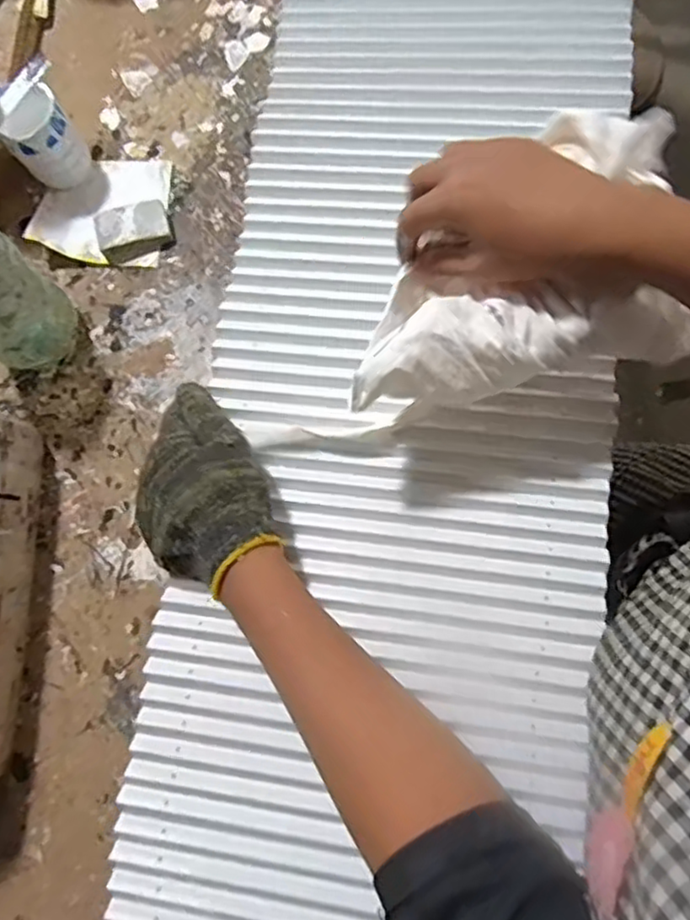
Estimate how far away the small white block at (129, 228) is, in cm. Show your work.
Edge pixels: (97, 242), (170, 222)
True size ≈ 7.2 cm
Size in the image = √((170 - 97)² + (242 - 222)²) = 76 px
Focal length ≈ 670 px
Depth = focal length × true size / size in the image = 670 × 7.2 / 76 = 63.5 cm
